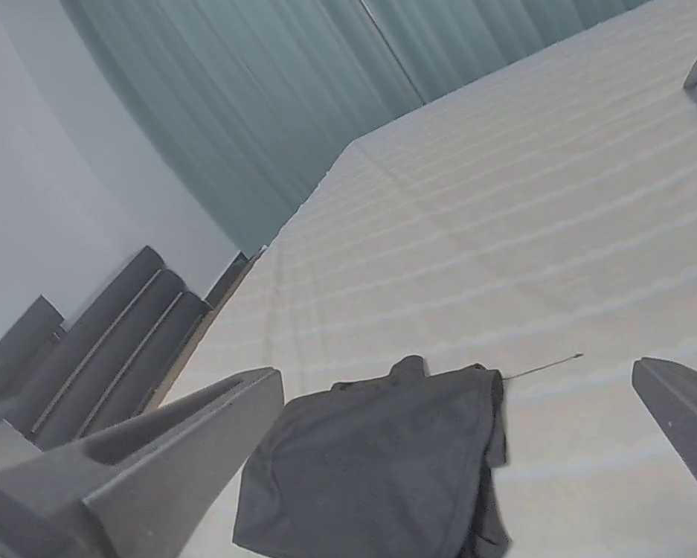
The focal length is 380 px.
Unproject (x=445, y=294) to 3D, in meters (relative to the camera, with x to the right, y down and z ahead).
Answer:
(0.132, 0.025, 0.525)

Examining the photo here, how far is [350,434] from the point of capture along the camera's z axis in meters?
0.45

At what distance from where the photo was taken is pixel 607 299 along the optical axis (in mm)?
344

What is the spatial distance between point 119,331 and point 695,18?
2669 millimetres

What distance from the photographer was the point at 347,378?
0.54 m

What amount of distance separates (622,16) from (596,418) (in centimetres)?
125.4

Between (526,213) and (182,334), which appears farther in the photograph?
(182,334)

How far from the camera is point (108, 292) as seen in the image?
2.01 m

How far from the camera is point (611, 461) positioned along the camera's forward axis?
25.3 centimetres

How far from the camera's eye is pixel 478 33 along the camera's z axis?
4.261ft

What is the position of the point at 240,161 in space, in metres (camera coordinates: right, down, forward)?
(-0.644, -0.647, 2.195)

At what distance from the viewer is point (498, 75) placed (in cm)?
109.9

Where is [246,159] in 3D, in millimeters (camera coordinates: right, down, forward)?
(-602, -653, 2166)

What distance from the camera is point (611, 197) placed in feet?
1.38

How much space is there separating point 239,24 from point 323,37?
0.45 metres

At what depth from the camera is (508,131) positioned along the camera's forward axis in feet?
2.45

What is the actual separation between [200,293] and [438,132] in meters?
1.90

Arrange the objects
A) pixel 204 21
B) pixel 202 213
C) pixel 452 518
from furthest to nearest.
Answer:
pixel 202 213 → pixel 204 21 → pixel 452 518

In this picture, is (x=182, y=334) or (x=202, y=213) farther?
(x=202, y=213)

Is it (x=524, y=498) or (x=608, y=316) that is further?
(x=608, y=316)

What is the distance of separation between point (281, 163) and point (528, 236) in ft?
6.00

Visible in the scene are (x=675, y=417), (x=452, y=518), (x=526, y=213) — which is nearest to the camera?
(x=675, y=417)

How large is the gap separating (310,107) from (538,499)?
187.1 cm
